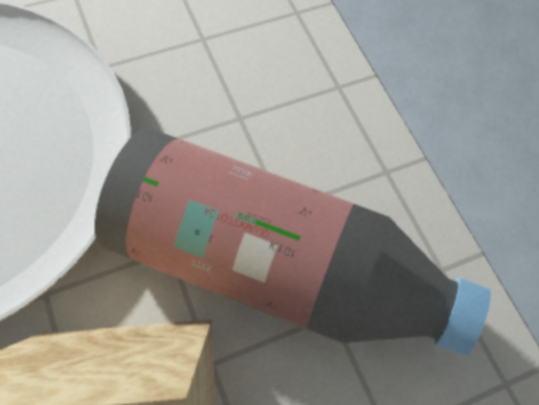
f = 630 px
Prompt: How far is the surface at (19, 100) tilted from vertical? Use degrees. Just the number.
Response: 90

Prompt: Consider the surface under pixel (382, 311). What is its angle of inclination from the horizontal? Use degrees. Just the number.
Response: 51

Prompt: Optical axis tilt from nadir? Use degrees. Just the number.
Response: 27

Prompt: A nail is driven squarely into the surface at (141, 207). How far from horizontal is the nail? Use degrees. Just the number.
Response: 57

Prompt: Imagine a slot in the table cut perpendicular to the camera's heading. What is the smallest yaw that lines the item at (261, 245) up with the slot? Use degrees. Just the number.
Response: 22

